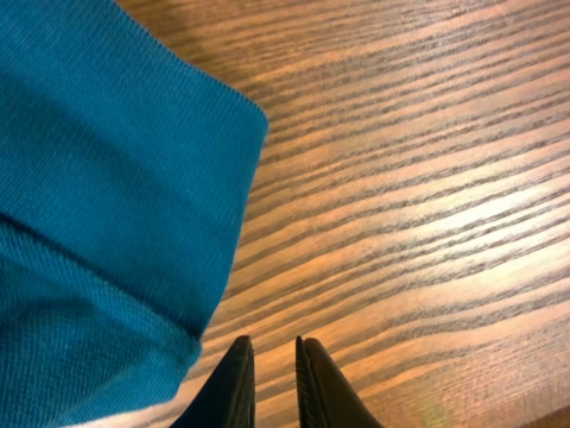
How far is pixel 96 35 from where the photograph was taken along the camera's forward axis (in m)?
0.12

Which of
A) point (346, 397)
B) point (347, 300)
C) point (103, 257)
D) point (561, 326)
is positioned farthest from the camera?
point (561, 326)

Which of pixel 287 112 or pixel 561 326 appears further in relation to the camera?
pixel 561 326

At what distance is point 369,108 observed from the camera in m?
0.14

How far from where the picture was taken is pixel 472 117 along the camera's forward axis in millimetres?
152

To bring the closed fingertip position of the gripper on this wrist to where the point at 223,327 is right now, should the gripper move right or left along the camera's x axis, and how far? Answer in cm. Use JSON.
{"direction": "left", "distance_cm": 2.4}

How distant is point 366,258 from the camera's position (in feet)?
0.52

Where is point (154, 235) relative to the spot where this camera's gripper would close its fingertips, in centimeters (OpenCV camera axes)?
(-4.7, -2.7, 4.5)

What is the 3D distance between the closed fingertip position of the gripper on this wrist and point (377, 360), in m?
0.10

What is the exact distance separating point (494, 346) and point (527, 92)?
0.12 metres

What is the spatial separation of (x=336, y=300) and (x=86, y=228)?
100mm

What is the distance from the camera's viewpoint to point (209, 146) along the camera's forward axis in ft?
0.44

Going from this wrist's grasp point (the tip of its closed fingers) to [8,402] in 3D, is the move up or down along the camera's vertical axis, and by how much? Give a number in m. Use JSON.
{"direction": "down", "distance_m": 0.031}

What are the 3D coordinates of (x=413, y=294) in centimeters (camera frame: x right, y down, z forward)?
(5.6, 3.5, 16.9)

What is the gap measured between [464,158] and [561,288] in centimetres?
8.8

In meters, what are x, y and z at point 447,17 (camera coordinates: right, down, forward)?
(0.059, -0.072, 0.139)

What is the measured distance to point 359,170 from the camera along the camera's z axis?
148 millimetres

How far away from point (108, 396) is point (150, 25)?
134mm

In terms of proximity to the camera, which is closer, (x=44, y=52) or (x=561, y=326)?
(x=44, y=52)

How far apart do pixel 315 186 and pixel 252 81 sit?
0.145 ft

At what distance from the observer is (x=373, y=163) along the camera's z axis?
14.9 centimetres

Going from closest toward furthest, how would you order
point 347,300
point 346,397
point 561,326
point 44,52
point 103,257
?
point 346,397 → point 44,52 → point 103,257 → point 347,300 → point 561,326

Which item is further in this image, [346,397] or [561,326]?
[561,326]

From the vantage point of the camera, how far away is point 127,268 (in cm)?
14.1

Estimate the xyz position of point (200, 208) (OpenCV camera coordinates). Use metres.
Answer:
(-0.031, -0.002, 0.139)

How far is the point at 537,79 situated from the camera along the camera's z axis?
152mm

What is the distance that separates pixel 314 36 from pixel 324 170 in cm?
4.7
